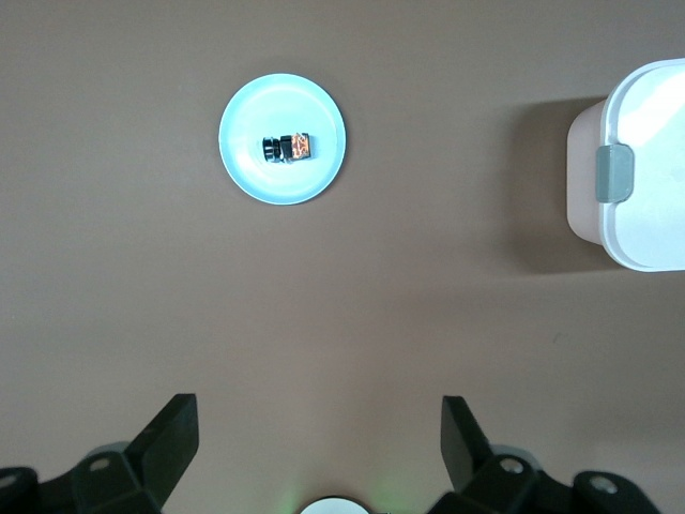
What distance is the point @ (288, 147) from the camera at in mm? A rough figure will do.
591 millimeters
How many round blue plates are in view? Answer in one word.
One
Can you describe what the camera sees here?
A light blue round plate holding a small black and copper-coloured part sits on a plain greyish-brown surface. To the right is a pale container with a lid and a grey-blue clip, partly cut off by the edge of the photo. Black gripper fingers show at the bottom, with part of a white rounded object between them.
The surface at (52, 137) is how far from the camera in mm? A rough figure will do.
622 millimeters
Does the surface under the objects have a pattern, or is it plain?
The surface is a plain greyish-brown with no obvious pattern.
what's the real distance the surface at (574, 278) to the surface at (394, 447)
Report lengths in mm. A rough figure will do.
401 millimeters
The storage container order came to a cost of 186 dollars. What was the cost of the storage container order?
186 dollars
